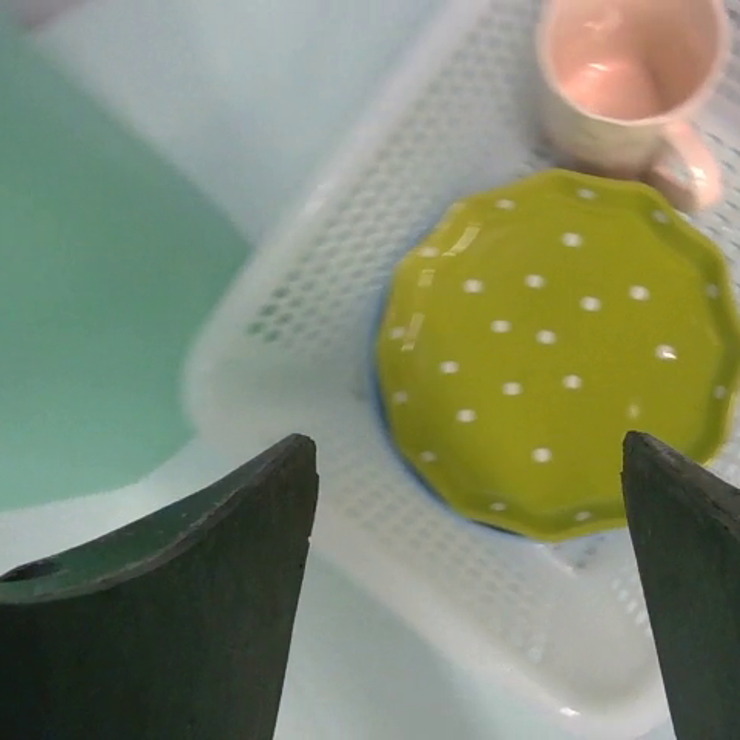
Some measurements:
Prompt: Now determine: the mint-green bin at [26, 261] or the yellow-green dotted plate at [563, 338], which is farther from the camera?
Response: the yellow-green dotted plate

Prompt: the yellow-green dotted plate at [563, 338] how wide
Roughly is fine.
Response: around 19 centimeters

